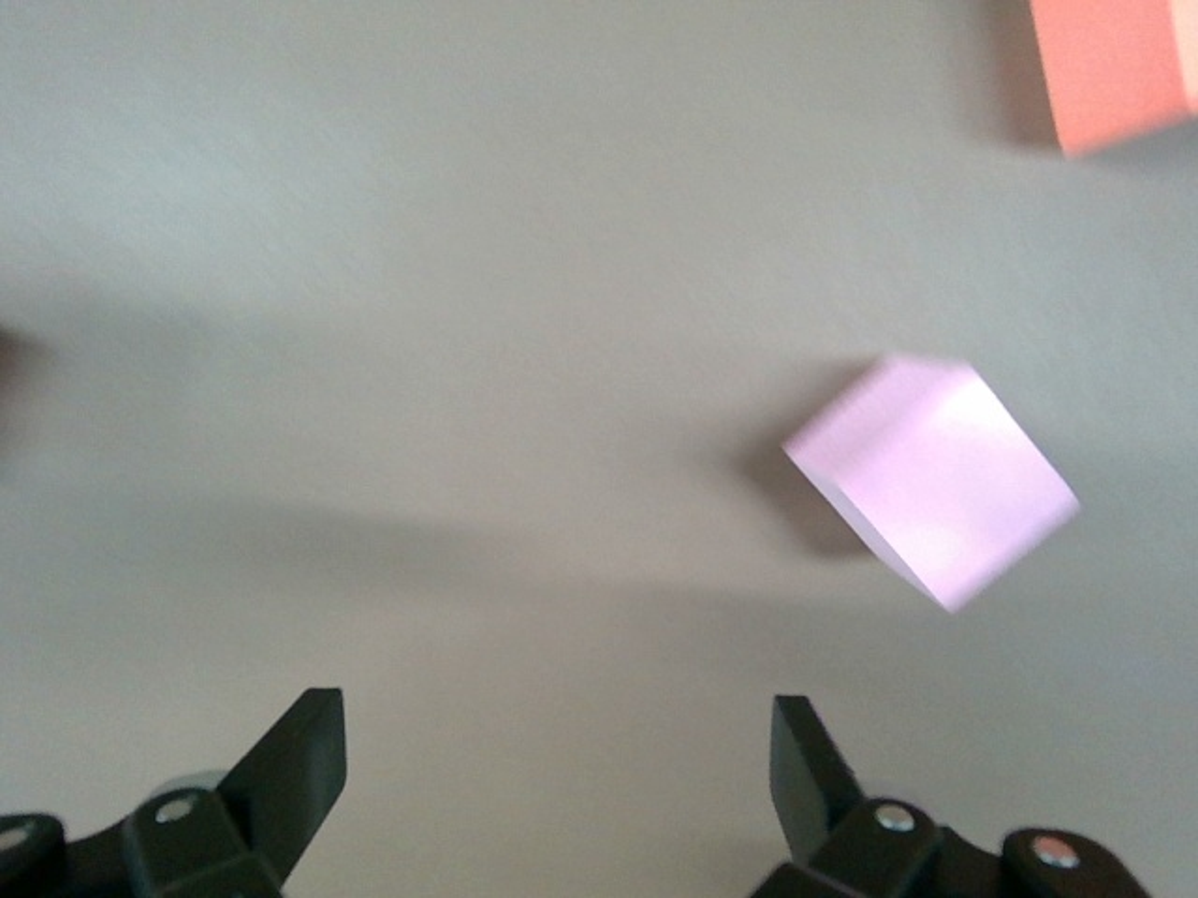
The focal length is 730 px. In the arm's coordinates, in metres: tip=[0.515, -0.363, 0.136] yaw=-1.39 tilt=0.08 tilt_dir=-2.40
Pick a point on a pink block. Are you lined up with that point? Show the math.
Pink block: at (918, 453)
Going straight down, the gripper lands at: (565, 551)
Offset right in the picture ~ 0.121 m
Offset up in the picture ~ 0.048 m
Picture right, in the arm's axes = (cos(yaw), sin(yaw)) = (cos(-1.39), sin(-1.39)) = (0.180, -0.984)
Picture up, in the arm's axes = (-sin(yaw), cos(yaw)) = (0.984, 0.180)
Move = offset right * picture right + offset up * picture up = 0.121 * (0.180, -0.984) + 0.048 * (0.984, 0.180) = (0.069, -0.110) m
Target = tip + move = (0.515, -0.363) + (0.069, -0.110) = (0.584, -0.473) m
Distance to move = sqrt(0.069**2 + (-0.110)**2) = 0.130 m
Lined up (within 0.02 m)? 0.130 >= 0.02, so no
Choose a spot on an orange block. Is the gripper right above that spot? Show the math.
Orange block: at (1120, 57)
Going straight down, the gripper lands at: (565, 551)
Offset right in the picture ~ 0.194 m
Offset up in the picture ~ 0.180 m
Picture right, in the arm's axes = (cos(yaw), sin(yaw)) = (cos(-1.39), sin(-1.39)) = (0.180, -0.984)
Picture up, in the arm's axes = (-sin(yaw), cos(yaw)) = (0.984, 0.180)
Move = offset right * picture right + offset up * picture up = 0.194 * (0.180, -0.984) + 0.180 * (0.984, 0.180) = (0.212, -0.158) m
Target = tip + move = (0.515, -0.363) + (0.212, -0.158) = (0.727, -0.521) m
Distance to move = sqrt(0.212**2 + (-0.158)**2) = 0.264 m
Lined up (within 0.02 m)? 0.264 >= 0.02, so no
